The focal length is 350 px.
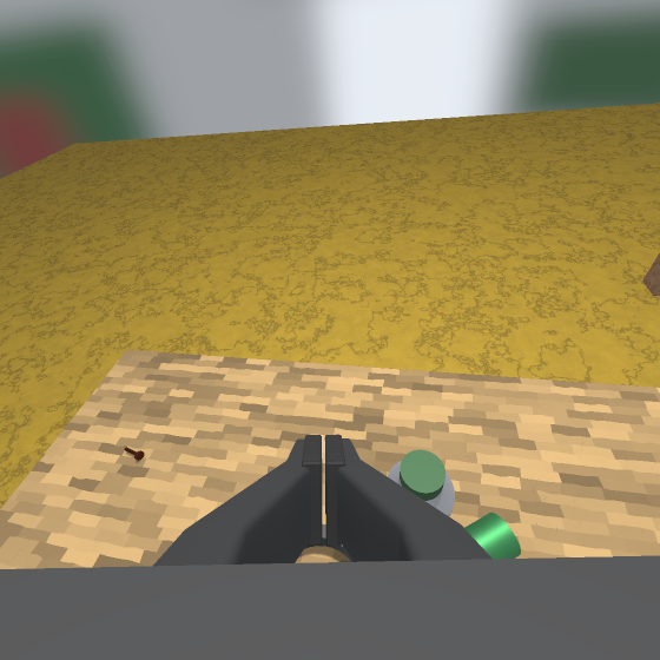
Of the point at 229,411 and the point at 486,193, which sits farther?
the point at 486,193

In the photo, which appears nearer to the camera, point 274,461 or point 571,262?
point 274,461

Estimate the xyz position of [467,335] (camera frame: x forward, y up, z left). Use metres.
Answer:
(1.527, -0.023, -0.593)

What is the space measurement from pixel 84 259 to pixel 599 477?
113.66 inches

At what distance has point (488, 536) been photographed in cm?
26.5

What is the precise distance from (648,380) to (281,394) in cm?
148.3

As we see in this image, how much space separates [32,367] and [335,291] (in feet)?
4.911

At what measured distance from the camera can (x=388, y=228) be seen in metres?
2.268

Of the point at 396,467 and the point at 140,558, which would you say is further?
the point at 140,558

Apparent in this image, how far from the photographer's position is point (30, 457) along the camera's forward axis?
1318mm

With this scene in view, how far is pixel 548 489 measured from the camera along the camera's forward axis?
0.315m

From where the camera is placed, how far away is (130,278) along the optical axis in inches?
84.99

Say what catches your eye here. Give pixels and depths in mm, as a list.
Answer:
- bolt (136, 454): 375 mm

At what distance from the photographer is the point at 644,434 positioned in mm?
342

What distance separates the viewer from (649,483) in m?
0.310

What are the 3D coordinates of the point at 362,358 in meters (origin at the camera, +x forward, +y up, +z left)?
(1.494, -0.122, -0.137)

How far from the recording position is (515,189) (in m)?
2.470

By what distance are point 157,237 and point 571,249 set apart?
261.0 cm
